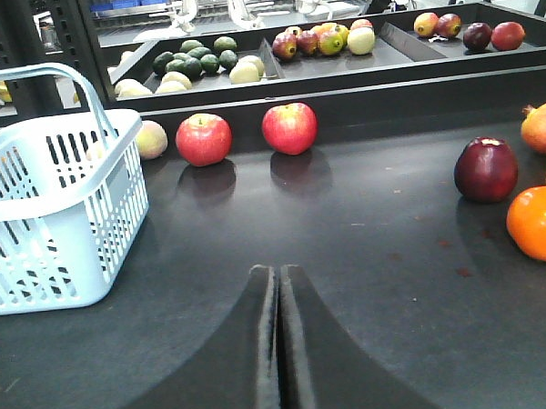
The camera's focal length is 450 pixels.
the spot at pixel (18,186) or the spot at pixel (187,160) nearer to camera -> The spot at pixel (18,186)
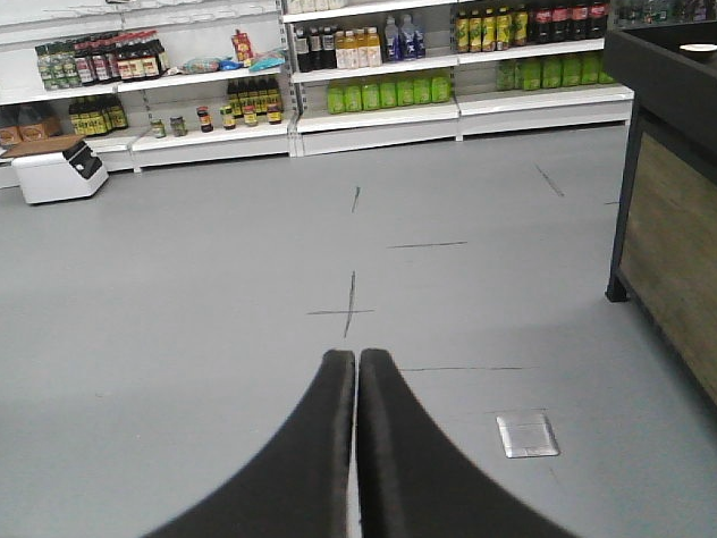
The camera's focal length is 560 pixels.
the spot at pixel (453,479) or the spot at pixel (191,309) nearer to camera -> The spot at pixel (453,479)
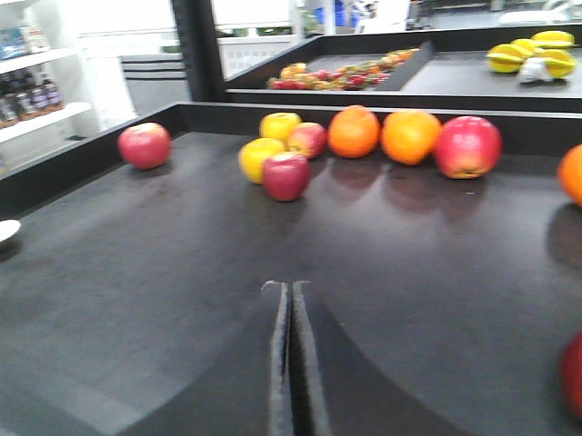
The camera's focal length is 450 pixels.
the spot at pixel (246,227) or the spot at pixel (436,379) nearer to camera -> The spot at pixel (436,379)
